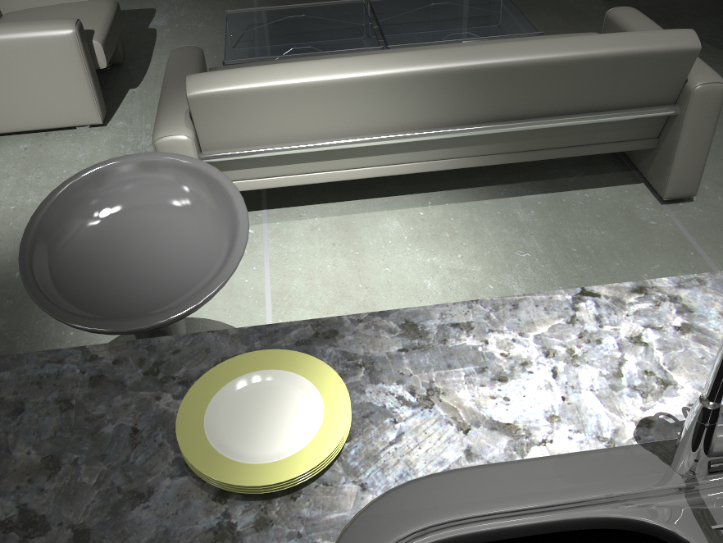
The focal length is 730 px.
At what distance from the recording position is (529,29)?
151 inches

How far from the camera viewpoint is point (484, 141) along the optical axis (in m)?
2.80

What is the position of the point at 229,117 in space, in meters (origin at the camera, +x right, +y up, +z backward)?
(-0.46, 0.53, -2.52)

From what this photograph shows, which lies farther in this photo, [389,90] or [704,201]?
[704,201]

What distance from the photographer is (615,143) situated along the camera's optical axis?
291 centimetres

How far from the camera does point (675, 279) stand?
1111 millimetres

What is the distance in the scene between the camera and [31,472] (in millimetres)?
882

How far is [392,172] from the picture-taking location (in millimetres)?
2856

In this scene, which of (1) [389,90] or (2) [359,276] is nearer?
(1) [389,90]

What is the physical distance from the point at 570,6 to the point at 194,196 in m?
3.98

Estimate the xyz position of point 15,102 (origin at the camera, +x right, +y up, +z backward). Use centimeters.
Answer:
(-169, 82, -355)

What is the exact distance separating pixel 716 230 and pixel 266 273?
175cm

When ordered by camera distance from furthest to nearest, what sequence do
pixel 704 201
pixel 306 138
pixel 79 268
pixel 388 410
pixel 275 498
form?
pixel 704 201 > pixel 306 138 > pixel 79 268 > pixel 388 410 > pixel 275 498

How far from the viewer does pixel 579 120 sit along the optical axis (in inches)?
107

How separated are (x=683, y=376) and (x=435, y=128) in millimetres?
1858

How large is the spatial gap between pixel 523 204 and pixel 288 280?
3.43 feet

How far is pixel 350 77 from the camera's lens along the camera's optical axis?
2.45 meters

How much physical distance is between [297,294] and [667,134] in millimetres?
1575

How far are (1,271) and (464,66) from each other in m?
1.91

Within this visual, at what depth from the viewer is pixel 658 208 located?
2.96m

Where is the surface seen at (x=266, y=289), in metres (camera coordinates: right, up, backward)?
(-0.35, -0.07, -2.66)

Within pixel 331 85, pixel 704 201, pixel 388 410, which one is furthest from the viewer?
pixel 704 201

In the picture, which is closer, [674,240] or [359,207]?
[674,240]
